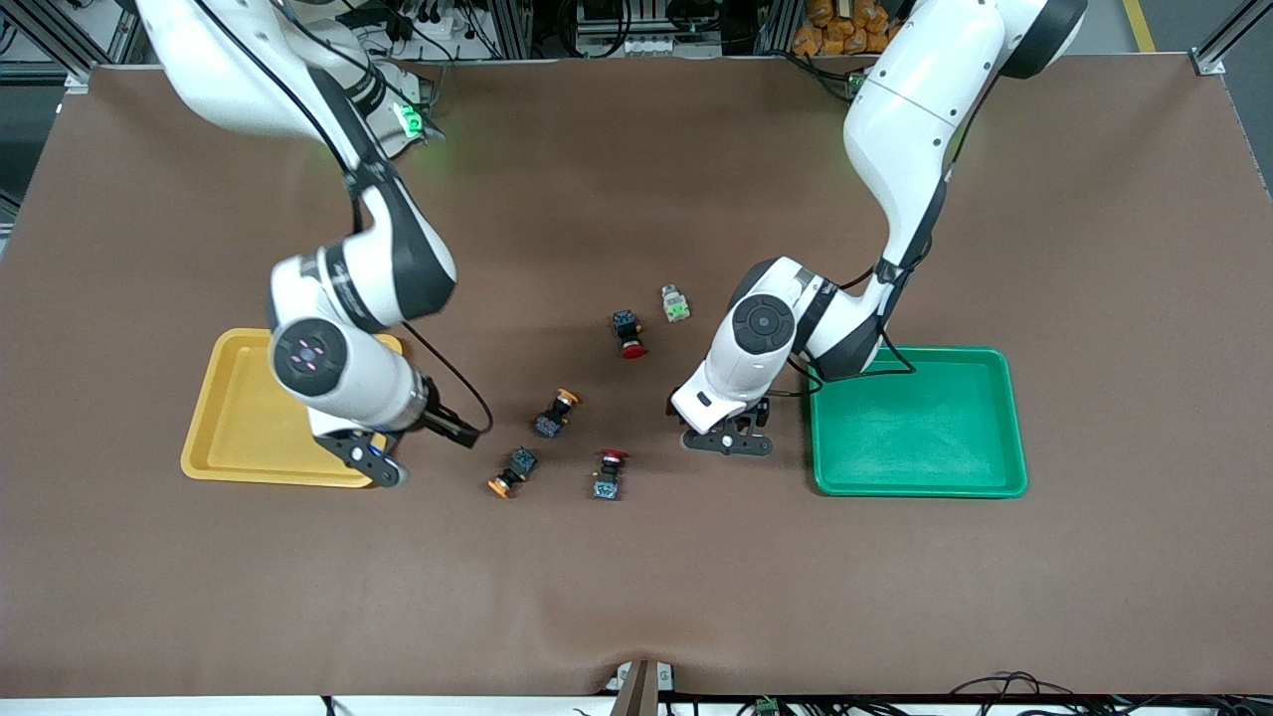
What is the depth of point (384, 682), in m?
0.960
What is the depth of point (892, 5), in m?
0.713
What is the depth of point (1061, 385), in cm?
110.1
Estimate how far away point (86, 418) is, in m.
1.106
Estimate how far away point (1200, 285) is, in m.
1.161
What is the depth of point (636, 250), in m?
1.210
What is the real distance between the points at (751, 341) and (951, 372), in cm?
57.6
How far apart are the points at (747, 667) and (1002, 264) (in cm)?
83.7
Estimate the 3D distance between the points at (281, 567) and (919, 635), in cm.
98.6
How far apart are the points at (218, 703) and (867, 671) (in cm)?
96.0
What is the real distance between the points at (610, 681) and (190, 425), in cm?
80.0
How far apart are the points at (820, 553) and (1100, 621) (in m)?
0.418
